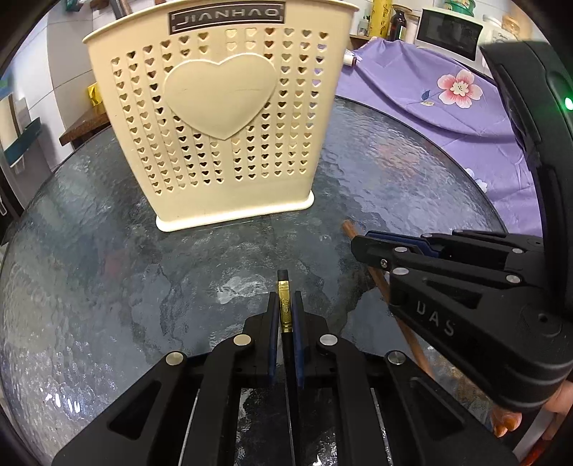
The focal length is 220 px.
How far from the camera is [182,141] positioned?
0.348 ft

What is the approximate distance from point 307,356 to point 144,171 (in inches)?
5.34

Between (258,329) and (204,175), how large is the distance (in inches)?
3.94

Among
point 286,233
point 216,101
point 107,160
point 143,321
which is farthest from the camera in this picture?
point 107,160

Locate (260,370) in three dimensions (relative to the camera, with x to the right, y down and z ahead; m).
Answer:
(-0.009, 0.045, 0.066)

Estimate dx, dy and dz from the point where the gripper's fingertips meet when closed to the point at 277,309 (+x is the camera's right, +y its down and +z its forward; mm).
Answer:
(-4, -2, -27)

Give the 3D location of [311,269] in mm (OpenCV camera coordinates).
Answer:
(17, 20, 150)

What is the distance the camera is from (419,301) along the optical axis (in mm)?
62

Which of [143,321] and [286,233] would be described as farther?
[286,233]

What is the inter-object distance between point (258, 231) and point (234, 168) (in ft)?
0.171

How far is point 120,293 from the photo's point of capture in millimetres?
125

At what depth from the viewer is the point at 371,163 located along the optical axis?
0.781 feet

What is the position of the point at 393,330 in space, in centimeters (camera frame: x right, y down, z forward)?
(7.1, 5.9, 12.5)

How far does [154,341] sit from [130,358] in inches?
0.93

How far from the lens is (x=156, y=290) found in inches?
5.13

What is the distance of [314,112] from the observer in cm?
11.2

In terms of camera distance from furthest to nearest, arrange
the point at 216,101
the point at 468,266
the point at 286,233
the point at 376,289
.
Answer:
the point at 286,233 > the point at 376,289 > the point at 216,101 > the point at 468,266

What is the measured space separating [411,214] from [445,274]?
14.3 centimetres

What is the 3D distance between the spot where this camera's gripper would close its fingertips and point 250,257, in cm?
4.0

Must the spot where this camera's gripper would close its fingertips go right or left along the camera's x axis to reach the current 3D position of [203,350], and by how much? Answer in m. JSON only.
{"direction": "left", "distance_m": 0.048}

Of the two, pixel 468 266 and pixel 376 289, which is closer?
pixel 468 266

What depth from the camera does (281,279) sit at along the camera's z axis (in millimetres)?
136

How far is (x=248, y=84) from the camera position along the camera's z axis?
8.8 centimetres

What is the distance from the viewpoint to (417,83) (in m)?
0.516

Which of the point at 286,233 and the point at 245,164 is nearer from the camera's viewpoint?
the point at 245,164

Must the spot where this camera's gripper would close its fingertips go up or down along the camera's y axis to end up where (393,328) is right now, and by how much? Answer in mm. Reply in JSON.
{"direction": "down", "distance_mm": 23}

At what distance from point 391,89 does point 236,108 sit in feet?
2.286
